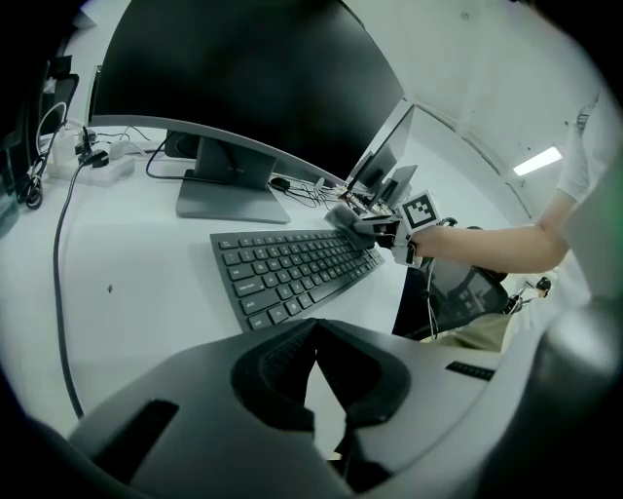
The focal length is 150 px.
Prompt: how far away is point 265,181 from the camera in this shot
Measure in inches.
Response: 13.3

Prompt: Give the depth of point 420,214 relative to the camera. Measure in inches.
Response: 9.3

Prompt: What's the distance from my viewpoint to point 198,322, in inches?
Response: 4.2

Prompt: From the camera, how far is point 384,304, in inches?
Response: 10.7

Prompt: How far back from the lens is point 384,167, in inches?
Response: 25.0

